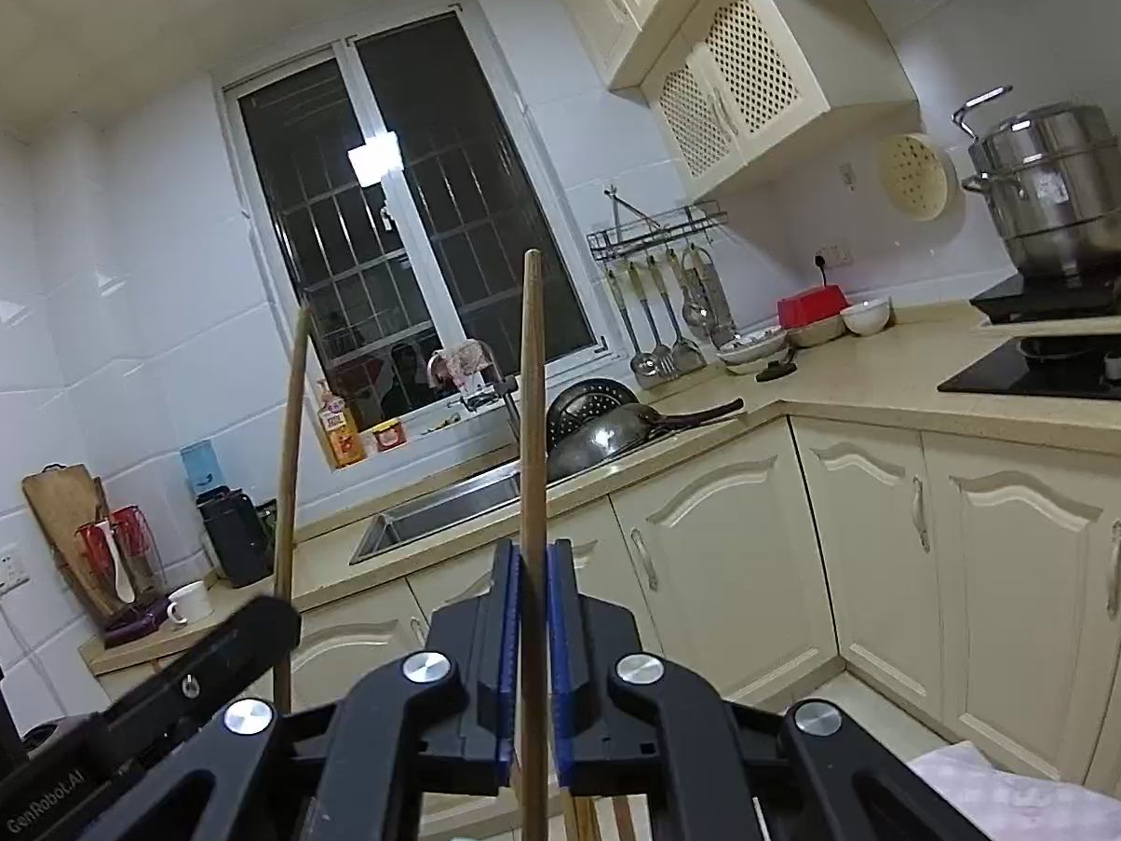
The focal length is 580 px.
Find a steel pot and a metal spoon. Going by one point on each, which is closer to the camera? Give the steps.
Steel pot: at (614, 433), depth: about 127.8 cm
Metal spoon: at (661, 353), depth: about 169.6 cm
Comparison: 127.8 < 169.6
Closer: steel pot
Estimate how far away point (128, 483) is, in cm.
130.4
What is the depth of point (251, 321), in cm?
153.9
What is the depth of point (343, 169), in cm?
165.1
